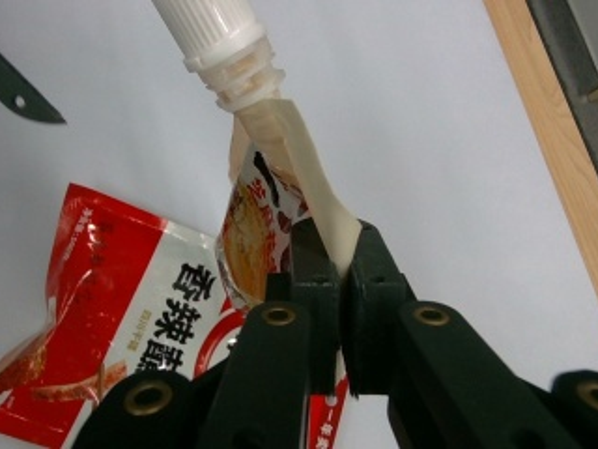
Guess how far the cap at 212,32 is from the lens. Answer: The depth is 3 in.
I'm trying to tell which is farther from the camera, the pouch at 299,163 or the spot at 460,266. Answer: Farther: the spot at 460,266
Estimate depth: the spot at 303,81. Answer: Estimated at 14 in.
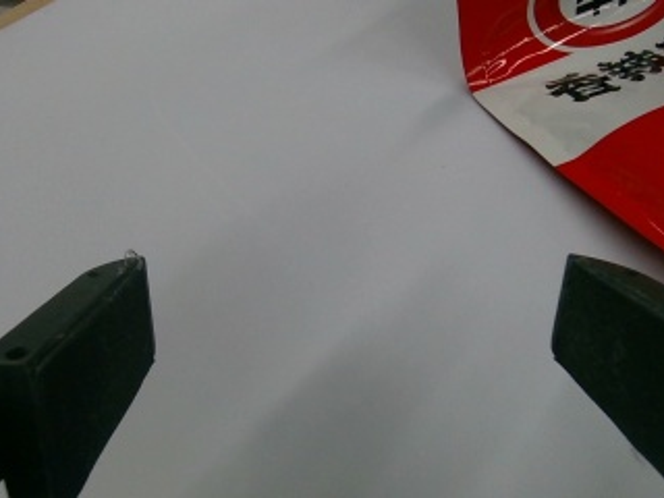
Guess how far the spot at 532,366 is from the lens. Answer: The depth is 6 in.
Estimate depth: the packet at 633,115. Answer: Estimated at 7 in.
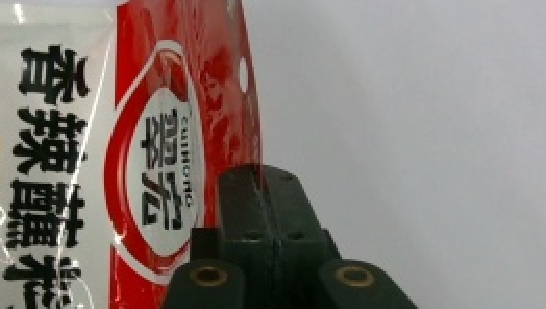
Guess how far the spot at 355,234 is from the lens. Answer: The depth is 8 in.
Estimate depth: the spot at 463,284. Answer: Estimated at 8 in.
